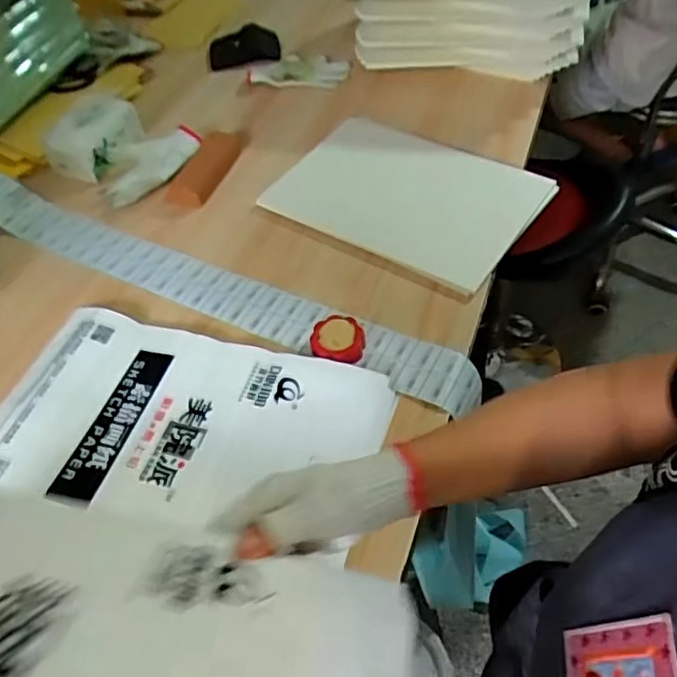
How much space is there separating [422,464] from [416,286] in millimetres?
419

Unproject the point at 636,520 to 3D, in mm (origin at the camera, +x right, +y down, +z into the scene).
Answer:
(159, 97, 318)

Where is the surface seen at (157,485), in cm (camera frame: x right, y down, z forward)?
(-19.4, 15.7, 63.6)

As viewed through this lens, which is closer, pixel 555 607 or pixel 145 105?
pixel 555 607

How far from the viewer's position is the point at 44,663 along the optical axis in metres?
0.258

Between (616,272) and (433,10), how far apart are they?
3.501 feet

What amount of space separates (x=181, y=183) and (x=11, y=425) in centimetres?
43.3

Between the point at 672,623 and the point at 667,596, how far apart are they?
0.52 inches

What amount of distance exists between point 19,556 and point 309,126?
1137 millimetres

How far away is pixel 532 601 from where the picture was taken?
490 millimetres

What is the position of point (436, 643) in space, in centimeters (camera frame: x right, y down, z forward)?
(17.5, 54.7, 106.6)

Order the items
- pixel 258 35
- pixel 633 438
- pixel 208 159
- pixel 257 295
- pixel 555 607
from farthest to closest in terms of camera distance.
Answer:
1. pixel 258 35
2. pixel 208 159
3. pixel 257 295
4. pixel 633 438
5. pixel 555 607

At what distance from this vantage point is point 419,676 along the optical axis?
102.8cm

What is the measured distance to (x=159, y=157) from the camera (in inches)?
38.70

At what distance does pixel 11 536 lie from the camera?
1.142ft

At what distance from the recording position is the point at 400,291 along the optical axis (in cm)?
83.7

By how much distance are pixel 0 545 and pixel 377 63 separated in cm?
100.6

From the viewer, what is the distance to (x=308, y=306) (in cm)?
79.1

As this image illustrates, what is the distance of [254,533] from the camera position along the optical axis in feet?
1.279

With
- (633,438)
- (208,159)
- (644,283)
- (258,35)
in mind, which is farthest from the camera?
(644,283)

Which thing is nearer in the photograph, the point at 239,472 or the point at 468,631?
the point at 239,472

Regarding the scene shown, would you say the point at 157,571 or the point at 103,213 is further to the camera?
the point at 103,213

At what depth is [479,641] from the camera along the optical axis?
126.3 centimetres
